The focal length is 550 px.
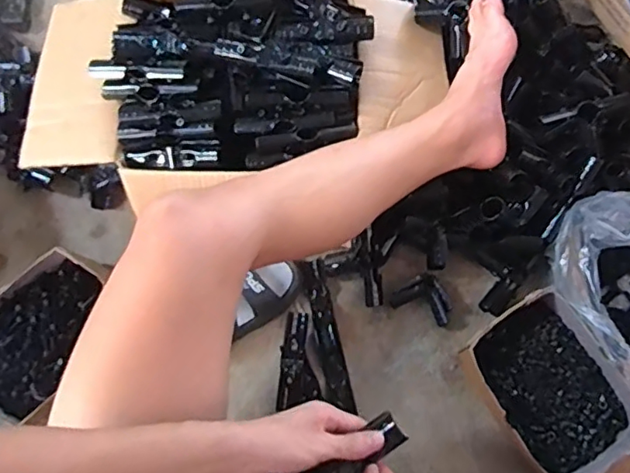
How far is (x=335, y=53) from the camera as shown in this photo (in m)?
0.725

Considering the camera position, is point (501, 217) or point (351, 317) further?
point (351, 317)

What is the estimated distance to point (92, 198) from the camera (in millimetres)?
878

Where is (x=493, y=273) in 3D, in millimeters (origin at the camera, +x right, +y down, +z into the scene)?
(258, 52, 781)

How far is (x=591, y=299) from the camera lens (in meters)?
0.657

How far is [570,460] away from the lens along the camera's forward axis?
0.678 metres

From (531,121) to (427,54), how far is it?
178 millimetres

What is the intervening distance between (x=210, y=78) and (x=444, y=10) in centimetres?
34.4

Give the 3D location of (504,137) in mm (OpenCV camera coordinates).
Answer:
(254, -133, 712)

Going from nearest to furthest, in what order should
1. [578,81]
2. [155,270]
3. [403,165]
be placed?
1. [155,270]
2. [403,165]
3. [578,81]

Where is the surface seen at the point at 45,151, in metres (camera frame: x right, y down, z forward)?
(-0.351, -0.114, 0.772)

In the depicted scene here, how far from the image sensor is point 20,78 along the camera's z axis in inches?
36.18

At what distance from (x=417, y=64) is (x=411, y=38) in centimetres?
4.6

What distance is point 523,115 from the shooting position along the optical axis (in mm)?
735

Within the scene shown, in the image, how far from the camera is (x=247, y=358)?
795 mm

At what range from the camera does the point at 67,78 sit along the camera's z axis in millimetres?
788

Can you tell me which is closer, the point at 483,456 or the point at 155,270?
the point at 155,270

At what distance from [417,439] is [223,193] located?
425 mm

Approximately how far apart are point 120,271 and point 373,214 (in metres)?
0.294

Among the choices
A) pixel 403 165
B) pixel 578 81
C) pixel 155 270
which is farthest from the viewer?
pixel 578 81

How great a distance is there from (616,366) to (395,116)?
429 millimetres

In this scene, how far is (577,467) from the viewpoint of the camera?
672 mm
